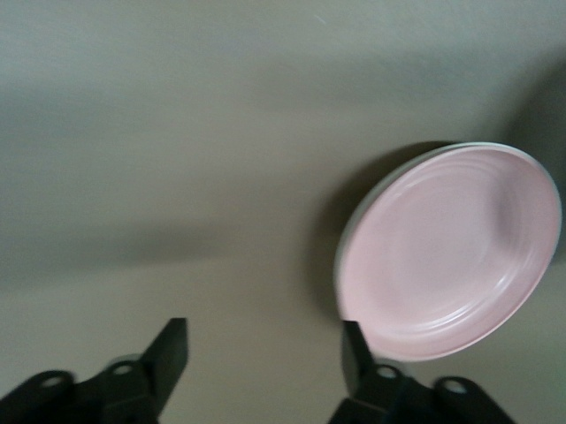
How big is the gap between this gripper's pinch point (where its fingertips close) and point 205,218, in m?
0.124

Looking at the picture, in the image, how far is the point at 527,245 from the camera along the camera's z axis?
0.299 m

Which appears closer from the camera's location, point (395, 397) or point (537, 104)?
point (395, 397)

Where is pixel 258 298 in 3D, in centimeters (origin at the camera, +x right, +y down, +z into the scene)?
(-2.3, 7.1, 29.6)

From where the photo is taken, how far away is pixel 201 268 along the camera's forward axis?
27.7 cm

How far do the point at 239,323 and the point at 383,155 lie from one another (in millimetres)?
188

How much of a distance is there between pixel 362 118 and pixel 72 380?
22.2 centimetres

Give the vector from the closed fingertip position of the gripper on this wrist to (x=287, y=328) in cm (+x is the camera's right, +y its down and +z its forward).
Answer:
(1.2, 4.1, 15.0)

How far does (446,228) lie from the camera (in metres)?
0.285

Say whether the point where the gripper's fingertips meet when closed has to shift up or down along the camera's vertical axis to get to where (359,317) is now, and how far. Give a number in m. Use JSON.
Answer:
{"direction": "down", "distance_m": 0.023}

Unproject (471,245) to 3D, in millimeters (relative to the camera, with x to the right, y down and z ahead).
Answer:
(162, 26, 297)

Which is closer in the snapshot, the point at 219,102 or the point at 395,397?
the point at 395,397

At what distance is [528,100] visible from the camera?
0.850ft

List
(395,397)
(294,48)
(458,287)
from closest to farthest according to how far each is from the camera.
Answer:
(395,397), (294,48), (458,287)

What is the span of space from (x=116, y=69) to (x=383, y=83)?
6.92 inches

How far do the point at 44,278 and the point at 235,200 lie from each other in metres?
0.160

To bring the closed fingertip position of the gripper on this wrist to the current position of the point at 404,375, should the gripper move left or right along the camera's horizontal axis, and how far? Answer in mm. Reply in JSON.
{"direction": "right", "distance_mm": 49}

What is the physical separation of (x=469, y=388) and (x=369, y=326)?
19.9 cm

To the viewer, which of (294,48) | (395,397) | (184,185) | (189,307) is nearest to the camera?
(395,397)

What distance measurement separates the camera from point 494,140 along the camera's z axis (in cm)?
26.9

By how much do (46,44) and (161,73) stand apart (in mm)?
66

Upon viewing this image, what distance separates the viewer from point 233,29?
212 mm

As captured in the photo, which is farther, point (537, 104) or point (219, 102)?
point (537, 104)

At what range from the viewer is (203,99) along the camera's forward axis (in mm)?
226

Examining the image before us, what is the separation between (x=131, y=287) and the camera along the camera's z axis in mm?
275

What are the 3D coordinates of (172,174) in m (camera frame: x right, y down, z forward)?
(-0.080, -0.029, 0.243)

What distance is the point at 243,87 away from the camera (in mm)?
227
